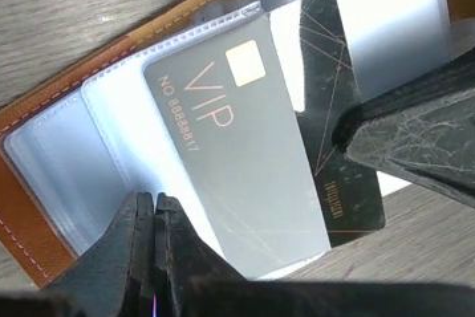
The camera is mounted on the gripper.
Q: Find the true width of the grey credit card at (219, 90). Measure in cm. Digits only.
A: 3.4
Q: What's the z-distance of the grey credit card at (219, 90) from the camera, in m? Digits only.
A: 0.140
